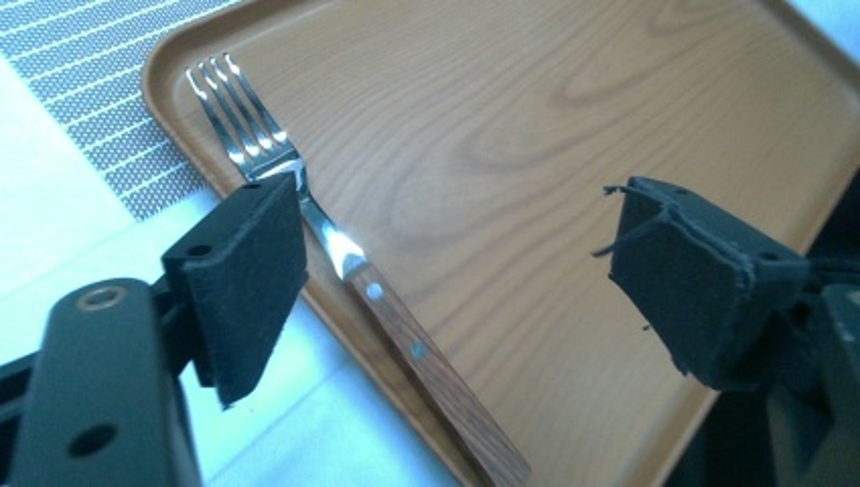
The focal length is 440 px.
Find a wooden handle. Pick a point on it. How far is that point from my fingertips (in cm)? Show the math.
Where the fingertips would meet: at (449, 224), depth ~ 10.8 cm
Wooden handle: at (499, 463), depth ~ 16.1 cm
Ahead = object depth - fingertip depth = 16.1 - 10.8 = 5.3 cm
Right of the fingertips ~ 2.1 cm
Down from the fingertips ~ 8.5 cm
Straight-line distance = sqrt(ahead**2 + right**2 + down**2) = sqrt(5.3**2 + 2.1**2 + 8.5**2) = 10.2 cm
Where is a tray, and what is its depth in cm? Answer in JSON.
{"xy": [467, 110], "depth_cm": 21.9}
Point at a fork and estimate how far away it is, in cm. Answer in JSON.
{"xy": [264, 155], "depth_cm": 18.2}
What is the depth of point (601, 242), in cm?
21.1
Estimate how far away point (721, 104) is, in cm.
26.7
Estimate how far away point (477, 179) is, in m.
0.21
